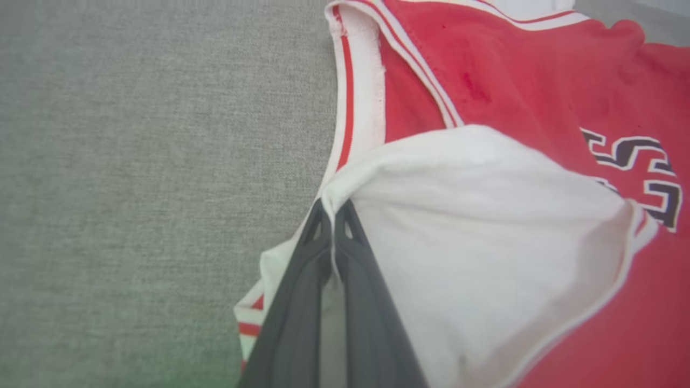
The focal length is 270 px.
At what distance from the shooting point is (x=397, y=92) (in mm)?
138

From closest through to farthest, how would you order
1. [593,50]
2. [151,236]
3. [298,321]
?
1. [298,321]
2. [151,236]
3. [593,50]

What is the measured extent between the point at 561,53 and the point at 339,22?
14.0 centimetres

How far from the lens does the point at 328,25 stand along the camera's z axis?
16.1 centimetres

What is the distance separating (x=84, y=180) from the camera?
4.10 inches

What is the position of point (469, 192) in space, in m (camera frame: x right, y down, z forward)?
(0.054, 0.004, 0.112)

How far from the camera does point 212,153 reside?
0.381ft

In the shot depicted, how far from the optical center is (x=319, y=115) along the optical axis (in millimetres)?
132

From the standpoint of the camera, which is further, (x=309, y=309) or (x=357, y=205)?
(x=357, y=205)

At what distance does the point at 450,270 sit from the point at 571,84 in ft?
0.461

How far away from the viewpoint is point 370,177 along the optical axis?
0.106 metres

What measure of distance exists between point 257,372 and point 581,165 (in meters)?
0.167

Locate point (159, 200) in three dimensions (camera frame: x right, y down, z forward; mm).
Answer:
(-74, 7, 105)

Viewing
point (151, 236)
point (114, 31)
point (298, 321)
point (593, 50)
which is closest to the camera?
point (298, 321)

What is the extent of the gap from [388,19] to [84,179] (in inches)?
6.51

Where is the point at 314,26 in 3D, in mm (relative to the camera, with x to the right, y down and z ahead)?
(-18, -96, 160)

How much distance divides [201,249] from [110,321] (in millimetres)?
36

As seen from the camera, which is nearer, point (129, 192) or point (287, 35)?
point (129, 192)

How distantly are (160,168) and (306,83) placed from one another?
0.260 feet

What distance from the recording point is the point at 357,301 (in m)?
0.065

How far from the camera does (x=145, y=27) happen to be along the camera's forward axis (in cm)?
14.4

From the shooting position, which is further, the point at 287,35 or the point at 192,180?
the point at 287,35

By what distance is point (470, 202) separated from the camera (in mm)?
113
